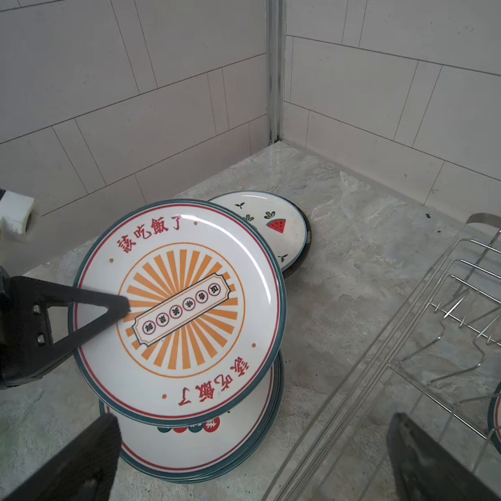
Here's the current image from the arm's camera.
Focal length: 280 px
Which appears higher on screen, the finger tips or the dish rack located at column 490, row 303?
the dish rack located at column 490, row 303
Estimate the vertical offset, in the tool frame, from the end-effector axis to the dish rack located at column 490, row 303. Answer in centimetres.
down: 12.5 centimetres
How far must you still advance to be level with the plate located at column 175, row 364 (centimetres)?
11.8 centimetres
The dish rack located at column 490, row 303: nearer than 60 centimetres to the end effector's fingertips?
yes
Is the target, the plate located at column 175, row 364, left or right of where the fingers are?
left
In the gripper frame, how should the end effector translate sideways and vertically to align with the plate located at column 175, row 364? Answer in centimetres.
left: 5.7 centimetres, down: 8.6 centimetres
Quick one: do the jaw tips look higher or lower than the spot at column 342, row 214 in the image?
lower
